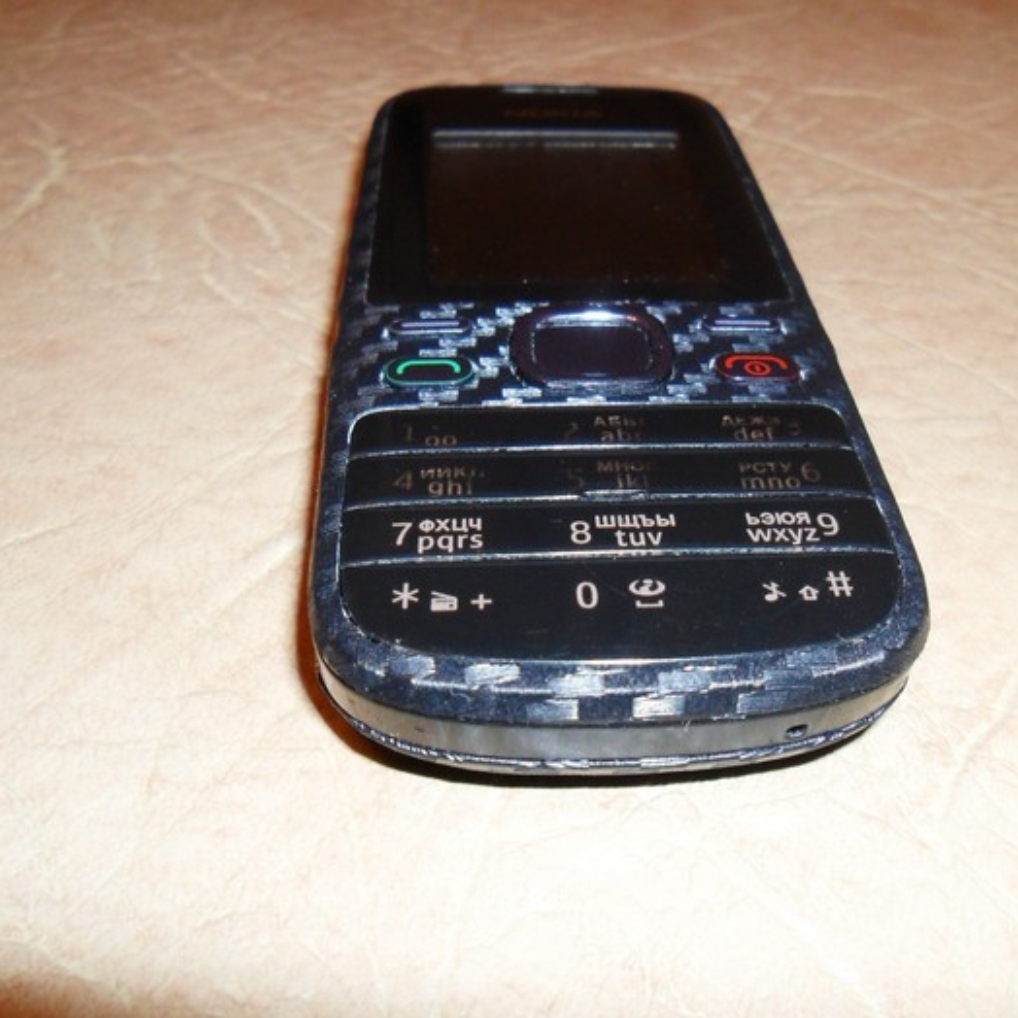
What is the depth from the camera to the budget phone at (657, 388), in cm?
12.3
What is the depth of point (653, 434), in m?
0.116
